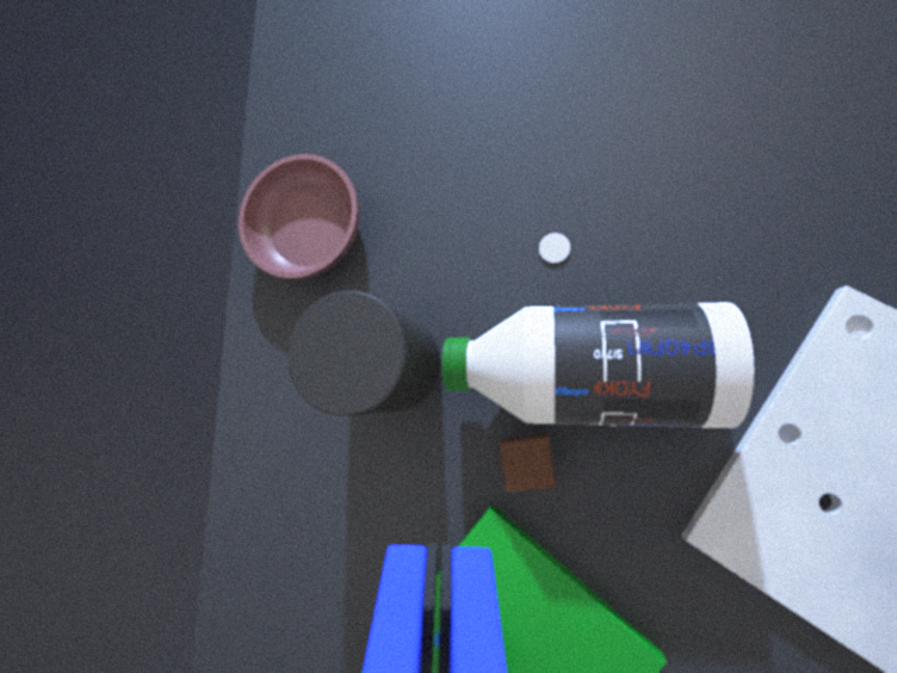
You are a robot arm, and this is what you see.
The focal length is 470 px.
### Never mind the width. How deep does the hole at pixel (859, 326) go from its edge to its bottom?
Approximately 0.004 m

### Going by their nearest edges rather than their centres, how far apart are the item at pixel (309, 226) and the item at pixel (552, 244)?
Approximately 0.117 m

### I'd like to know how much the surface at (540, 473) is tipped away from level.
Approximately 0°

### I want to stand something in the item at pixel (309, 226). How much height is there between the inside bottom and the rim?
Approximately 0.017 m

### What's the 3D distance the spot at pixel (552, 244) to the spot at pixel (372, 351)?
Approximately 0.138 m

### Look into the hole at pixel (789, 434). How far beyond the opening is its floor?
Approximately 0.007 m

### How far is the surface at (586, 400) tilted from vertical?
Approximately 53°

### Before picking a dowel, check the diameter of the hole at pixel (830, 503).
Approximately 0.011 m

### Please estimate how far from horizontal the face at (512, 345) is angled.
Approximately 36°

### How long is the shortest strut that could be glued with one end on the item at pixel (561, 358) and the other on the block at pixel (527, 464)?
Approximately 0.007 m

